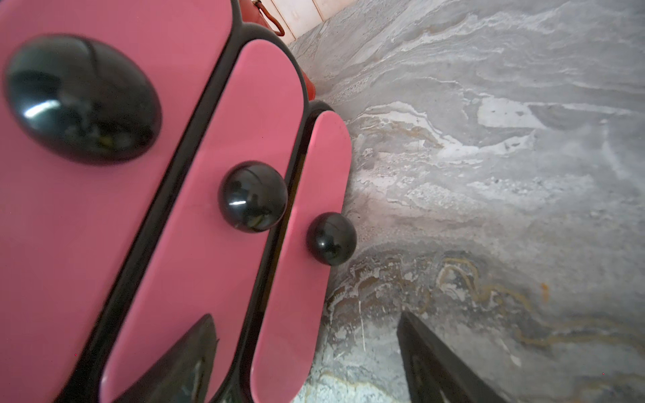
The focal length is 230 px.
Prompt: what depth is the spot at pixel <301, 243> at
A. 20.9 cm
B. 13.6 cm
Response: B

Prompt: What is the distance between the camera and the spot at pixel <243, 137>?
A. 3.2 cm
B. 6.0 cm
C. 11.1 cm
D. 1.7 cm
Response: C

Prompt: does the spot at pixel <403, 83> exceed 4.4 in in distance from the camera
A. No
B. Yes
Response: B

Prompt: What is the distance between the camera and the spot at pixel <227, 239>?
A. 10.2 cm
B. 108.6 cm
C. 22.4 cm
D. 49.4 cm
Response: A

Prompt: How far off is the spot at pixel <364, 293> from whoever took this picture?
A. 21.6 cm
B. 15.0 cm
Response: B

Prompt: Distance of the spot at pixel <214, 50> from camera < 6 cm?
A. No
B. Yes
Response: A

